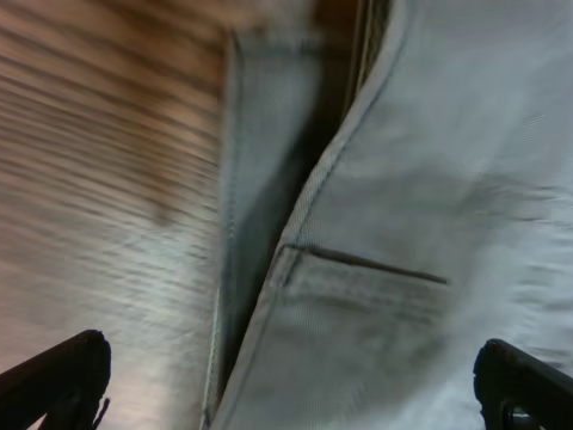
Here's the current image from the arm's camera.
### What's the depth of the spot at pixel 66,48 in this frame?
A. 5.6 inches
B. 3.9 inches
B

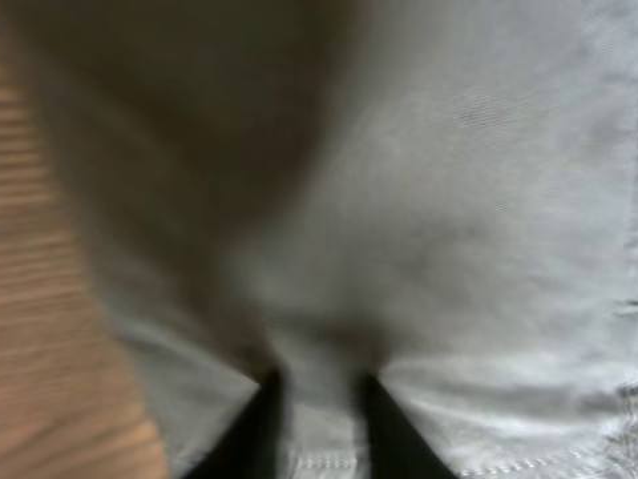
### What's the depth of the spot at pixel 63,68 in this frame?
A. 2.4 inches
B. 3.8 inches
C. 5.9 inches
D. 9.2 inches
B

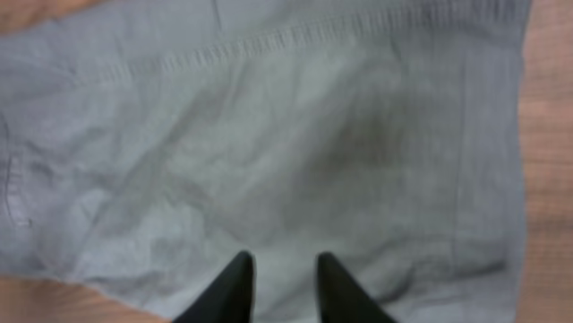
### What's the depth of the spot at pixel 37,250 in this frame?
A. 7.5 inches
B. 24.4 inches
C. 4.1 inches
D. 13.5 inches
D

